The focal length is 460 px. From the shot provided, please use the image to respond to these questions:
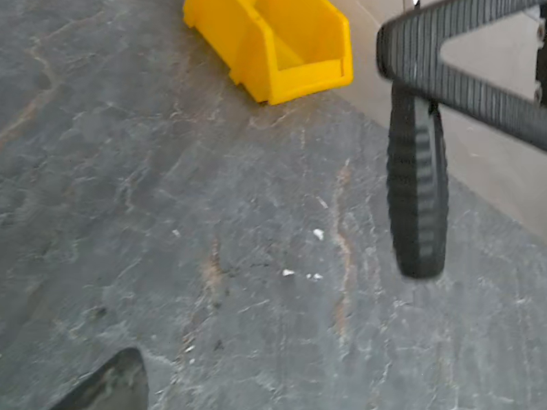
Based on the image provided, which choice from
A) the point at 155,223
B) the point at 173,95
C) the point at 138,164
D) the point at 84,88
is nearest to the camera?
the point at 155,223

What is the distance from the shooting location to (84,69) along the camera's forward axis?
0.44 metres

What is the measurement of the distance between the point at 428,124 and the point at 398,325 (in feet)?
0.94

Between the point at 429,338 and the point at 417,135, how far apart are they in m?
0.30

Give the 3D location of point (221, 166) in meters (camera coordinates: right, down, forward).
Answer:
(-0.041, -0.034, 0.422)

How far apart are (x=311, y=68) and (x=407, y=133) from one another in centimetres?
38.7

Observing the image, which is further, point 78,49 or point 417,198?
point 78,49

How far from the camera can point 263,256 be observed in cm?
37.9

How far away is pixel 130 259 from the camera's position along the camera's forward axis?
349mm

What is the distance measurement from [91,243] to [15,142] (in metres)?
0.10

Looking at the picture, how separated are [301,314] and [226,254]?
69mm

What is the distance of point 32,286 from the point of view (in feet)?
1.06

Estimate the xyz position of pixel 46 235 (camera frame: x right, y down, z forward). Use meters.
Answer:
(-0.139, 0.014, 0.344)

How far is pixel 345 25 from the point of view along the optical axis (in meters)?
0.50

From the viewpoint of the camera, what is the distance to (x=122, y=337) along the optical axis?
318 millimetres

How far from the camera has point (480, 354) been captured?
382 mm

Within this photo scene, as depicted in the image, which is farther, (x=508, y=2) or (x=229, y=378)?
(x=229, y=378)

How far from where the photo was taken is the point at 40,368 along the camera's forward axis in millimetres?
299

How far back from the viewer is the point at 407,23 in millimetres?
109

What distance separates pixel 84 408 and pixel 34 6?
47.5 centimetres

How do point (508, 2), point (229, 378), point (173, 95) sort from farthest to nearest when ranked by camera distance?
point (173, 95)
point (229, 378)
point (508, 2)

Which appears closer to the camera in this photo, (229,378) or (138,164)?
(229,378)

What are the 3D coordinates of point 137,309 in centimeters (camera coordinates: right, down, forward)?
(-7.9, 5.7, 33.1)
